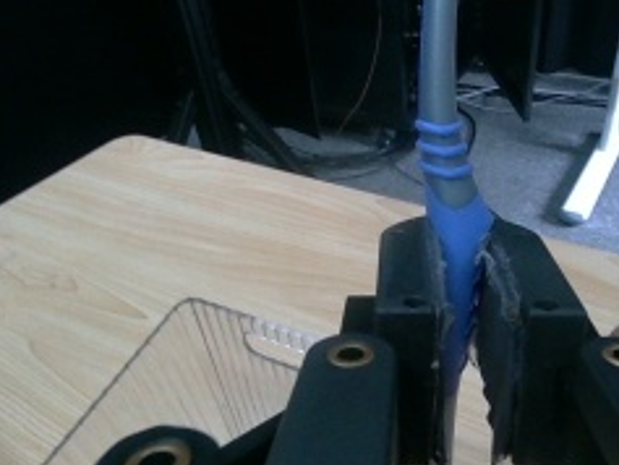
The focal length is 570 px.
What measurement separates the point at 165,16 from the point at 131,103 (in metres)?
0.220

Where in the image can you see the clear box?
(189, 390)

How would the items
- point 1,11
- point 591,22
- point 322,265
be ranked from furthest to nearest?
point 591,22 → point 1,11 → point 322,265

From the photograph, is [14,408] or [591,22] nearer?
[14,408]

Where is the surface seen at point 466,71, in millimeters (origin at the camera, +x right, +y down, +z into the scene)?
(573, -587, 2017)

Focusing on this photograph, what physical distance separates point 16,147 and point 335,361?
128.7cm

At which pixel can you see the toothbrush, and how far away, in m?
(447, 197), 0.094 m

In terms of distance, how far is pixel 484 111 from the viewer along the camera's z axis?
186.7cm

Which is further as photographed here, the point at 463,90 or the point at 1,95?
the point at 463,90

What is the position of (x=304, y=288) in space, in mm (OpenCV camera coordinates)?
(-2, 41, 413)

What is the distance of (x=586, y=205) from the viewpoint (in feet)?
4.400

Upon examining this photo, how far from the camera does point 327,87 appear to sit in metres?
1.659

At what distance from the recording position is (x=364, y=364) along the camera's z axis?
0.070m

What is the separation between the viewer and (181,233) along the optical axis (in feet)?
1.599

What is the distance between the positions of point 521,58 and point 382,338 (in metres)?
1.646

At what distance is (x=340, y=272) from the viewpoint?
0.421 metres

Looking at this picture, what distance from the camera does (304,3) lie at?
4.942 feet

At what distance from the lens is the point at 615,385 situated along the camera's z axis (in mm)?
61
